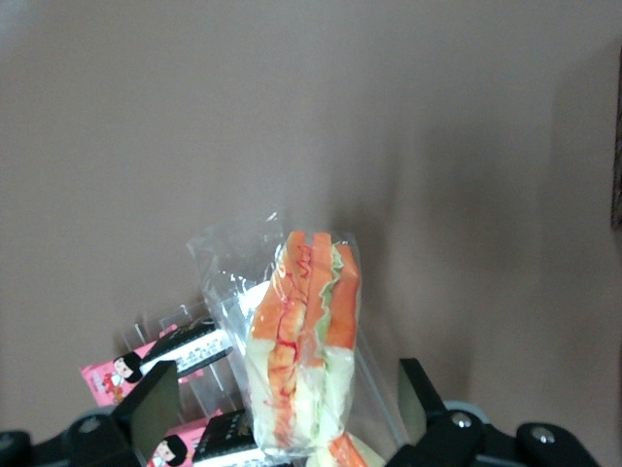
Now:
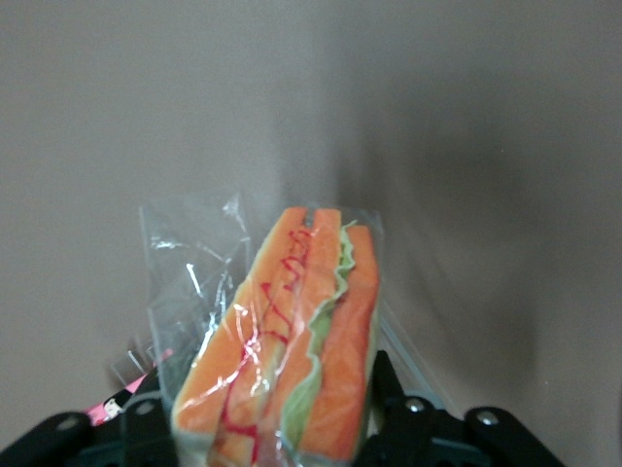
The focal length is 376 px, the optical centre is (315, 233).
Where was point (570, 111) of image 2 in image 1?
[521, 186]
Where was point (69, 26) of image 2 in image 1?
[139, 56]
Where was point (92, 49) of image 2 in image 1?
[154, 75]
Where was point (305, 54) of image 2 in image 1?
[322, 109]
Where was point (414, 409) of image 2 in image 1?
on the gripper
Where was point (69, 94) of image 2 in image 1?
[128, 108]
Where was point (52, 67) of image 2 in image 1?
[119, 84]
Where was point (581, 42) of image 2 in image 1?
[535, 136]
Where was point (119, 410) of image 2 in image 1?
[125, 367]
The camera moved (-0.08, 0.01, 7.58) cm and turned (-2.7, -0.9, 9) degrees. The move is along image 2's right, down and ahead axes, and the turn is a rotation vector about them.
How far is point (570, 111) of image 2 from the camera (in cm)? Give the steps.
In image 1: (521, 186)
Lens distortion: small
With the camera's turn undone = (521, 186) rotated by (2.7, 0.9, -9) degrees = (519, 135)
Parallax in x = 519 - 570 = -51 px
Pixels from centre = 519 - 315 = 204 px
Depth = (focal length × move right - pixels from centre × move ahead) / parallax = (376 × (-0.08) - 204 × 7.58) / (-51) = (-30.08 - 1546.32) / (-51) = -1576.4 / (-51) = 30.9 cm
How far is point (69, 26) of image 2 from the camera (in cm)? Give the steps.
In image 1: (139, 56)
Lens distortion: small
With the camera's turn undone = (139, 56) rotated by (2.7, 0.9, -9) degrees = (115, 65)
Parallax in x = 115 - 69 = 46 px
Pixels from centre = 115 - 315 = -200 px
Depth = (focal length × move right - pixels from centre × move ahead) / parallax = (376 × (-0.08) - (-200) × 7.58) / 46 = (-30.08 - (-1516)) / 46 = 1485.92 / 46 = 32.3 cm
